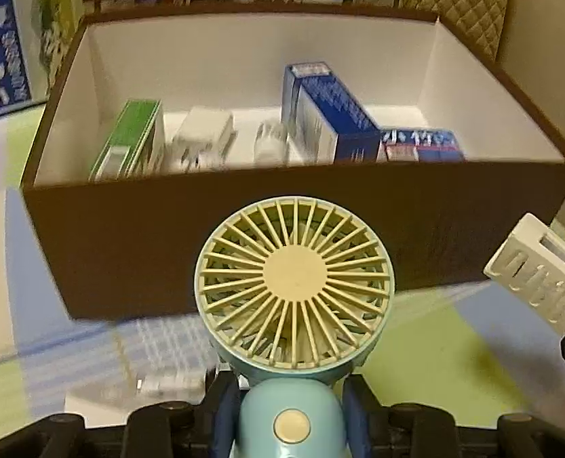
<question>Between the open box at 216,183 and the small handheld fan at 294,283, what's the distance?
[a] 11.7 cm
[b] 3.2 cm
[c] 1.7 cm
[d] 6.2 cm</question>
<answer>[a]</answer>
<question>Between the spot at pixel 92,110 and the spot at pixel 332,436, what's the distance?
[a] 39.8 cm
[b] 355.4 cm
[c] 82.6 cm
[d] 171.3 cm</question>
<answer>[a]</answer>
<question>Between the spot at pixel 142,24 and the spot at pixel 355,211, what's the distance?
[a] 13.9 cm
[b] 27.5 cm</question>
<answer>[b]</answer>
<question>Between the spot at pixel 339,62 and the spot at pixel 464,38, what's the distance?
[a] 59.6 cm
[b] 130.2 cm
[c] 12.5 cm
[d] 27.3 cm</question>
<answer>[c]</answer>
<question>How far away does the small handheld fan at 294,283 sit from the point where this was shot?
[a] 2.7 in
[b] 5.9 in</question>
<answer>[b]</answer>
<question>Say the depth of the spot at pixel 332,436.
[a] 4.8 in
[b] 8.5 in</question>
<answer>[a]</answer>
